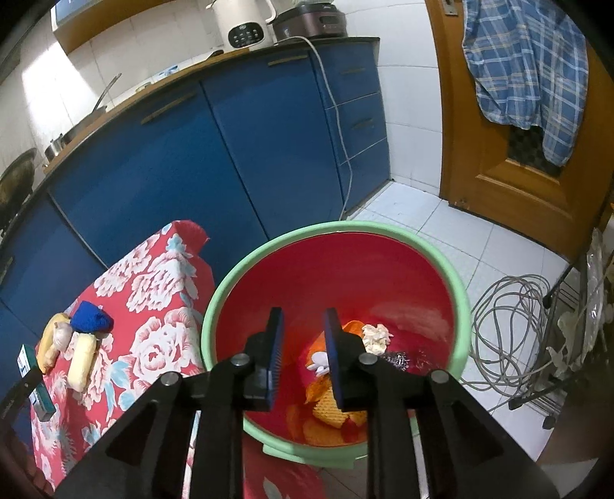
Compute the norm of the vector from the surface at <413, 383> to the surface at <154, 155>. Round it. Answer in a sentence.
A straight line from the surface at <413, 383> to the surface at <154, 155> would be 0.62 m long.
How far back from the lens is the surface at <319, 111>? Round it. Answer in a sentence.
The picture puts the surface at <319, 111> at a depth of 0.71 m.
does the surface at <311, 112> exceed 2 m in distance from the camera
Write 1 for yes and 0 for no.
0
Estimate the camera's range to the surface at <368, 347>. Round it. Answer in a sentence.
The surface at <368, 347> is at a depth of 0.36 m.
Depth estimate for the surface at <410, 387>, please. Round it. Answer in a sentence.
The camera is separated from the surface at <410, 387> by 0.07 m.
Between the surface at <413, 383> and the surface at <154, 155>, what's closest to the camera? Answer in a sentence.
Of the surface at <413, 383> and the surface at <154, 155>, the shallower in depth is the surface at <413, 383>.
